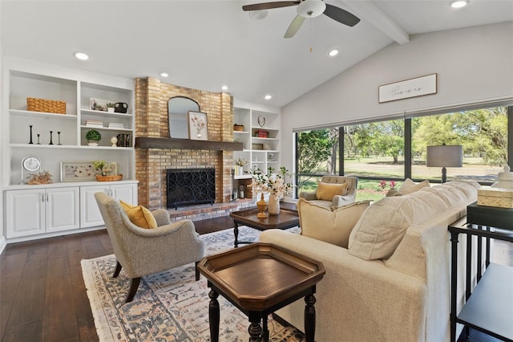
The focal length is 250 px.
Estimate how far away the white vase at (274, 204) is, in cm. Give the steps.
Edge pixels: (273, 194), (273, 215)
Real span: about 27.3 cm
Span in the image = 215 - 194 = 21 px
Distance from the camera = focal length * real span / span in the image = 250 * 27.3 / 21 = 325.0 cm
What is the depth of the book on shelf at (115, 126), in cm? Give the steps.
Edge pixels: (107, 125), (124, 126)
Real span: about 30.2 cm
Span in the image = sqrt((124 - 107)^2 + (126 - 125)^2) = 17 px
Distance from the camera = focal length * real span / span in the image = 250 * 30.2 / 17 = 444.1 cm
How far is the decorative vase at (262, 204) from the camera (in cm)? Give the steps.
Edge pixels: (261, 192), (261, 219)
Real span: about 33.2 cm
Span in the image = 219 - 192 = 27 px
Distance from the camera = focal length * real span / span in the image = 250 * 33.2 / 27 = 307.4 cm
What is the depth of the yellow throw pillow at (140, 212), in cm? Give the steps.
Edge pixels: (119, 200), (157, 227)
Real span: about 42.1 cm
Span in the image = sqrt((157 - 119)^2 + (227 - 200)^2) = 47 px
Distance from the camera = focal length * real span / span in the image = 250 * 42.1 / 47 = 223.9 cm
